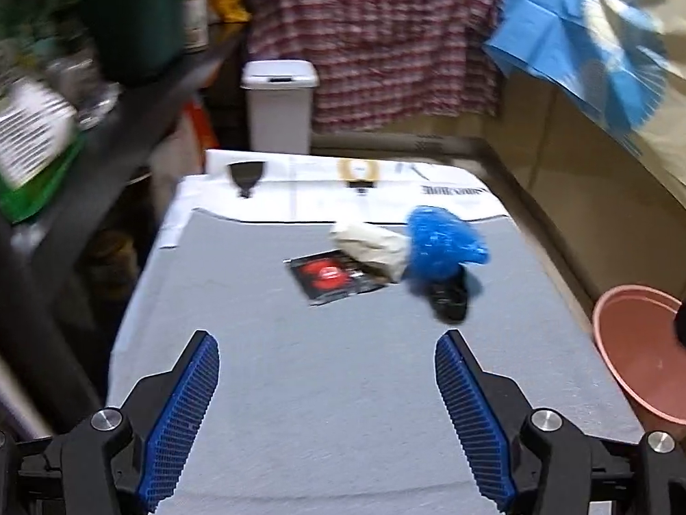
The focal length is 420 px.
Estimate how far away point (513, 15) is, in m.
0.89
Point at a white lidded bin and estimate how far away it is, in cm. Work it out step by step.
Location: (278, 106)
Endpoints: (246, 104), (312, 108)
Size in pixels = √((312 - 246)² + (108 - 104)²) = 66 px
Actual size ≈ 17.8 cm
Distance from the camera = focal length · actual size / size in pixels = 420 · 17.8 / 66 = 113.3 cm
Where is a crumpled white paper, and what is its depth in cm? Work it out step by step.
Location: (371, 246)
Endpoints: (337, 221), (406, 265)
Size in pixels = √((406 - 337)² + (265 - 221)²) = 82 px
Actual size ≈ 8.8 cm
Distance from the camera = focal length · actual size / size in pixels = 420 · 8.8 / 82 = 45.1 cm
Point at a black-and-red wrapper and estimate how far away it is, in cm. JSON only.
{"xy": [332, 279], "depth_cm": 44.7}
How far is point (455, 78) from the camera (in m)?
1.24
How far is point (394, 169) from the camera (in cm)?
62.8
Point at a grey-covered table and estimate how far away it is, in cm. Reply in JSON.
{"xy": [328, 469], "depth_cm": 27.2}
